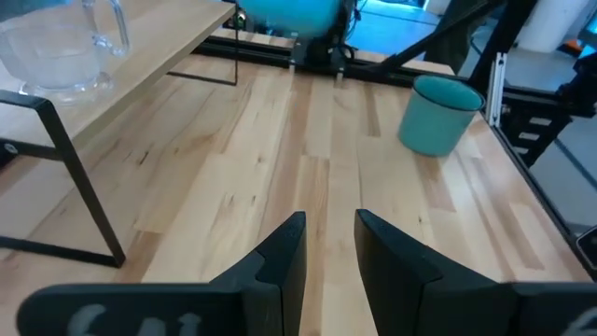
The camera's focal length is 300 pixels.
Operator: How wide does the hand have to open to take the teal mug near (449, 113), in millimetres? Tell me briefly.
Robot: To fit around the teal mug near (449, 113), the fingers should spread 94 mm.
